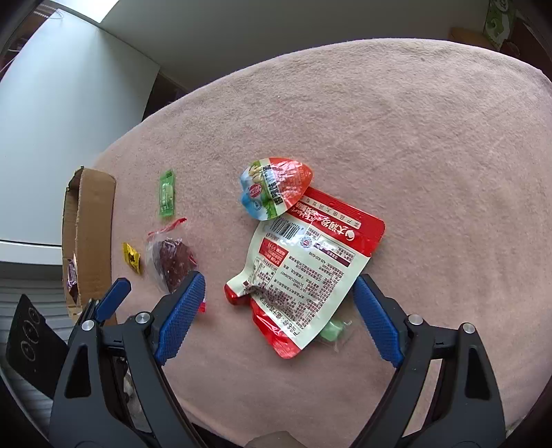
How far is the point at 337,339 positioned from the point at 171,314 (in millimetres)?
101

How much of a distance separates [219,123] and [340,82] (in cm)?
11.0

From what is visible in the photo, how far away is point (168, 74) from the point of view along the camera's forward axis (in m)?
0.571

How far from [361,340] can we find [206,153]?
19.2cm

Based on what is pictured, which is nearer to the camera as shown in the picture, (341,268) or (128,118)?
(341,268)

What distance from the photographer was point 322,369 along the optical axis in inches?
4.57

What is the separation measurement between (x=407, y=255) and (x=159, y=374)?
0.434ft

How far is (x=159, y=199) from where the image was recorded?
200 millimetres

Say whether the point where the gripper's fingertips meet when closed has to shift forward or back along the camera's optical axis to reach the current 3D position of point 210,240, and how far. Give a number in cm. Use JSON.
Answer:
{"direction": "forward", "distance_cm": 3.6}

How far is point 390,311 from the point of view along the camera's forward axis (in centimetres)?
7.4

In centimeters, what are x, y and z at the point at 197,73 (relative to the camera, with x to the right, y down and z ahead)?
(-28.4, -51.5, 59.4)

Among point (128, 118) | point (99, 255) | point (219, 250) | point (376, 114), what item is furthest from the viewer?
point (128, 118)

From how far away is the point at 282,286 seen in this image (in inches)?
4.88

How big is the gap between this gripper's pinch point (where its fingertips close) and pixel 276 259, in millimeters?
11

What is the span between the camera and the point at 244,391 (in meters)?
0.136

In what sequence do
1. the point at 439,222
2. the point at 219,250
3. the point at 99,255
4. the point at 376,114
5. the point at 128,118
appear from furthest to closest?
1. the point at 128,118
2. the point at 99,255
3. the point at 219,250
4. the point at 376,114
5. the point at 439,222

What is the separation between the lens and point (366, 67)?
0.415 ft

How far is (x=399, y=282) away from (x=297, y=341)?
0.071 m

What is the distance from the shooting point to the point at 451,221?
97 mm

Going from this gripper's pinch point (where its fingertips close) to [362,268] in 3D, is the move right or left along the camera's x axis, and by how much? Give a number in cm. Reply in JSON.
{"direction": "right", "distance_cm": 4.5}

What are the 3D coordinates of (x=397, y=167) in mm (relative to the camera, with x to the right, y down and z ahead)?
(76, -31, 115)

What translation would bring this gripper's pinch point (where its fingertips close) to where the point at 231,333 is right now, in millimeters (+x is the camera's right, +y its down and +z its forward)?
(-37, 56, 18)

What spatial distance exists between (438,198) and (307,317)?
108mm

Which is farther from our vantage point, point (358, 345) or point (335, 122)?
point (335, 122)

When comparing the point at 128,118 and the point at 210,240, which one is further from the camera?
the point at 128,118

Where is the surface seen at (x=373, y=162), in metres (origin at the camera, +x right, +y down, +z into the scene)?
(0.061, -0.035, 0.121)

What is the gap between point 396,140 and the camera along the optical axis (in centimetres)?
11.6
